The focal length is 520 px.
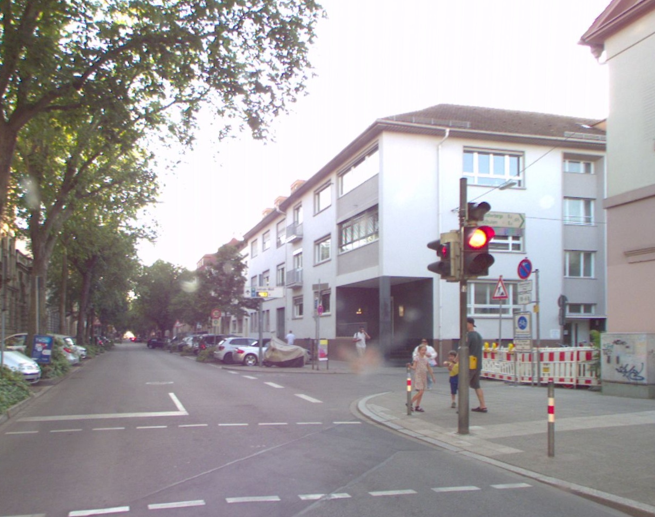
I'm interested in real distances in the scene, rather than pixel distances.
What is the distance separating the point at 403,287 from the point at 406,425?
18.9m

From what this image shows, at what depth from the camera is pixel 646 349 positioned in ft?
40.7

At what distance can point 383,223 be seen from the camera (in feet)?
80.8

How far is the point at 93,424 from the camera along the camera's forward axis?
801 cm

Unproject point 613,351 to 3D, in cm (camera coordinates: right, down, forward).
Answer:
(633, 219, 1308)

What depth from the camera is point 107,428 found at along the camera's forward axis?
25.4ft

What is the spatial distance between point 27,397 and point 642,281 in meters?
14.1

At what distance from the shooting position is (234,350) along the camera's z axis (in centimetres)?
2704

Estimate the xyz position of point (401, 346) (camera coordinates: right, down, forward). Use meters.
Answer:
(3.50, 4.41, 27.06)

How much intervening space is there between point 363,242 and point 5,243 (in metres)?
26.1

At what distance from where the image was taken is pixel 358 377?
18.3 meters

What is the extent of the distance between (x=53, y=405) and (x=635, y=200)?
45.4 feet

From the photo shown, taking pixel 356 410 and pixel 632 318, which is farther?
pixel 632 318

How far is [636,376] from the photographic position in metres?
12.5

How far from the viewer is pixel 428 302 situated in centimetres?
2540

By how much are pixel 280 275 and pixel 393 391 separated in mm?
27319

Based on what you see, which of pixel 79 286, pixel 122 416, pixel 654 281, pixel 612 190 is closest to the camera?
pixel 122 416

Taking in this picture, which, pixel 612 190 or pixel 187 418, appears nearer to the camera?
pixel 187 418

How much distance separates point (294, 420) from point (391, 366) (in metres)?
15.2

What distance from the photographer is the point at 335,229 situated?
29.7 metres

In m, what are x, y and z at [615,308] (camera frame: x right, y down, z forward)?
(6.62, 1.28, 13.75)

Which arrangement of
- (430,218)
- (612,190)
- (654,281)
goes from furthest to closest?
(430,218) → (612,190) → (654,281)

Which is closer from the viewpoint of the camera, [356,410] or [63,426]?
[63,426]
